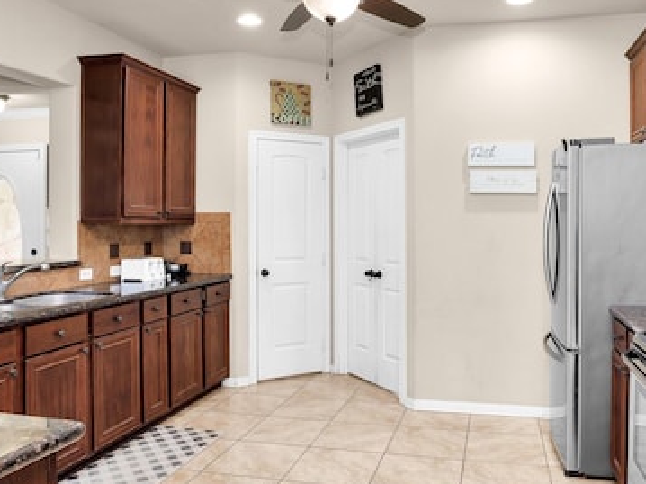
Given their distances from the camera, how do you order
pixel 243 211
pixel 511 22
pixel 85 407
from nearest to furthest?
pixel 85 407
pixel 511 22
pixel 243 211

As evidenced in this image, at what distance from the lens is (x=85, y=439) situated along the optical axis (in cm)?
324

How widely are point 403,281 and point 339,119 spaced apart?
162 centimetres

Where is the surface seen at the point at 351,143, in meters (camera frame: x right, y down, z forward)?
(0.26, -0.84, 4.88)

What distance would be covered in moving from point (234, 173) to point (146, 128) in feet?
2.65

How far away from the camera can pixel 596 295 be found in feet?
9.32

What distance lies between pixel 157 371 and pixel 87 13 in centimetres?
241

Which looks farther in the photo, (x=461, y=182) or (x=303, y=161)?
(x=303, y=161)

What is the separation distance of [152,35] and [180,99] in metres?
0.50

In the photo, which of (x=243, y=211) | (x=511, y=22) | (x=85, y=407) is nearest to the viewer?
(x=85, y=407)

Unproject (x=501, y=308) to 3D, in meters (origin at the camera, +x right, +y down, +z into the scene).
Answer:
(1.24, 0.46, 3.89)

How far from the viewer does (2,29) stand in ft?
11.3

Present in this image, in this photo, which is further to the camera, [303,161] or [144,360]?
[303,161]

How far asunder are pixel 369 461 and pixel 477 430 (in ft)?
2.72

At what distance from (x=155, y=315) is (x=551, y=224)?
2.53 metres

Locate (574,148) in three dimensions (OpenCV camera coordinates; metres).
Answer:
(1.32, -0.49, 2.89)

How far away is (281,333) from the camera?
4938 mm

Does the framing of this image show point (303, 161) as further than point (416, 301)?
Yes

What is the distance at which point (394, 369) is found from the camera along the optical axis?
4.49 metres

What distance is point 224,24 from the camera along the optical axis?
4067 mm

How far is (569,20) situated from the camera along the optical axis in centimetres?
372

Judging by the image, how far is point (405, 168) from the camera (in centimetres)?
412

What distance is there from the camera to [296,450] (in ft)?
11.2
